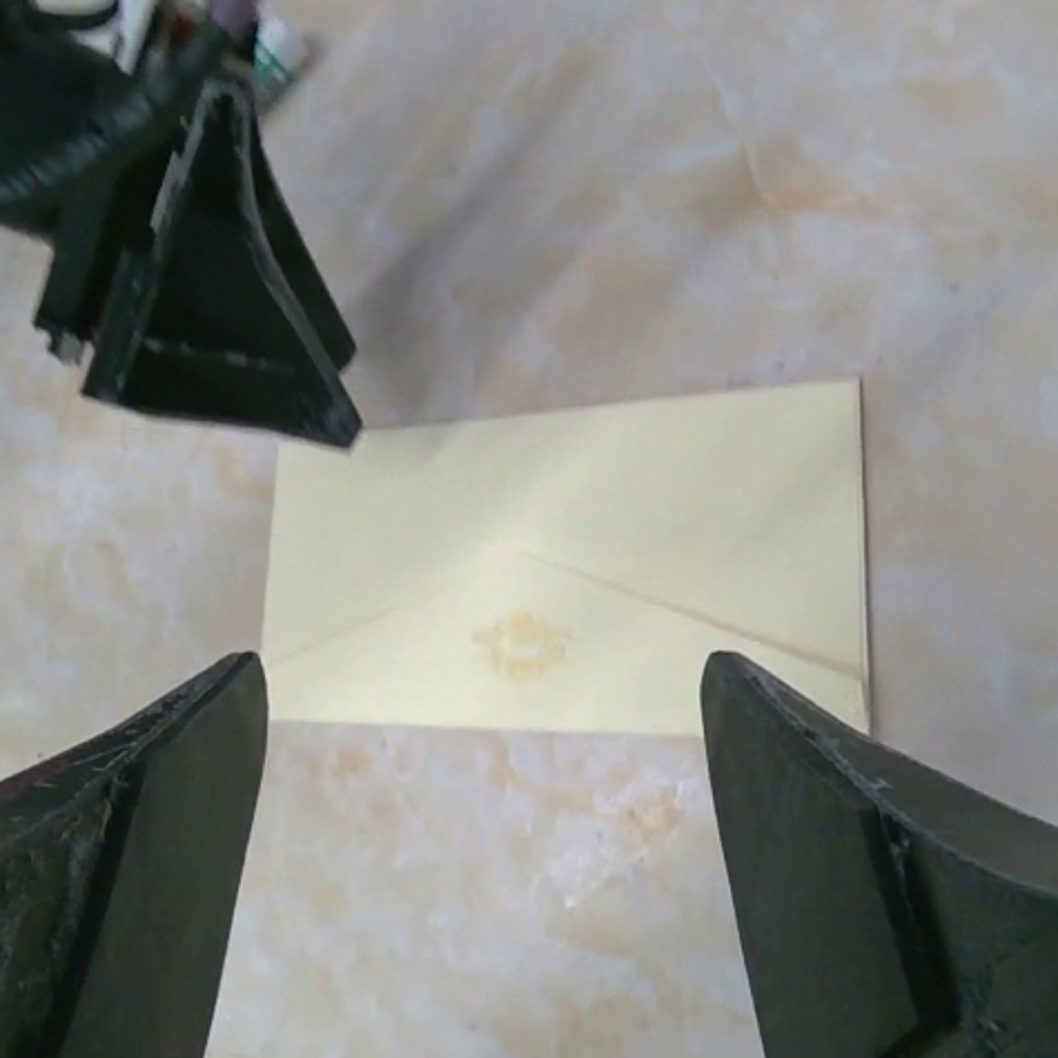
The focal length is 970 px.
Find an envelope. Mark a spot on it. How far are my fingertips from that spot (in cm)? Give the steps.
Where the fingertips would meet: pixel (484, 674), depth ≈ 14.9 cm
Envelope: pixel (526, 557), depth ≈ 33.2 cm
Ahead = object depth − fingertip depth = 33.2 − 14.9 = 18.3 cm
Right of the fingertips ≈ 0.9 cm
Down from the fingertips ≈ -1.5 cm
Distance = √(ahead² + right² + down²) = √(18.3² + 0.9² + (-1.5)²) = 18.4 cm
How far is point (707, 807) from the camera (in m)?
0.293
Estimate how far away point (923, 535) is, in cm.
28.0
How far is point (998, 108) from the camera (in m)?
0.292
